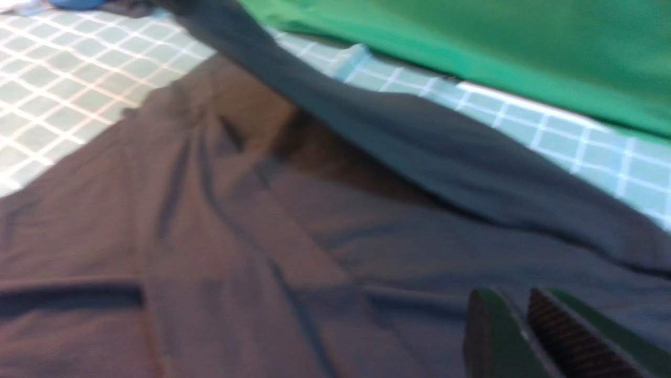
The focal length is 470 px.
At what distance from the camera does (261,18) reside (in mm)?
700

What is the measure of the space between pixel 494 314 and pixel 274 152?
44.5cm

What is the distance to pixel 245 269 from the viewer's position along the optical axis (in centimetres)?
41.5

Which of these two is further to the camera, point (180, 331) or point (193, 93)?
point (193, 93)

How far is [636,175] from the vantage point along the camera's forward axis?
50.3 centimetres

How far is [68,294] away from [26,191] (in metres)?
0.153

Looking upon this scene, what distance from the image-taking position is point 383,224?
0.450 metres

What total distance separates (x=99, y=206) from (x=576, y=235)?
17.98 inches

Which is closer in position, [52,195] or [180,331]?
[180,331]

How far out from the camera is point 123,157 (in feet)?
1.692

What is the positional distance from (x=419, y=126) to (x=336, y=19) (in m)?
0.244

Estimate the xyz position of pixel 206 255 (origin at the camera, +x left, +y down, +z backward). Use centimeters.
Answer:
(12.4, 5.2, -42.5)

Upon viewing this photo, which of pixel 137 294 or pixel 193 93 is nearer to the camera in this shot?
pixel 137 294

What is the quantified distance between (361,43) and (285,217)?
308 mm

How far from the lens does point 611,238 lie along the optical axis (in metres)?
0.441

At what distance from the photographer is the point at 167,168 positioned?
499 mm

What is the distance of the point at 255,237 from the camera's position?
1.442 feet

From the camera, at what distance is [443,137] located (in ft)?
1.691

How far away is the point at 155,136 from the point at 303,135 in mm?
166

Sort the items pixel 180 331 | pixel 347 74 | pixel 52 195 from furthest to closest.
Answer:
1. pixel 347 74
2. pixel 52 195
3. pixel 180 331

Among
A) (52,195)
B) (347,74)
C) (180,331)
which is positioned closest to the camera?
(180,331)

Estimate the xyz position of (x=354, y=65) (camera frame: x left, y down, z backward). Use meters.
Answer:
(-0.011, -0.174, -0.625)

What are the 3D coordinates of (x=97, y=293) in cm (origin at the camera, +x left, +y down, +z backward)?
(20.8, 8.1, -40.2)
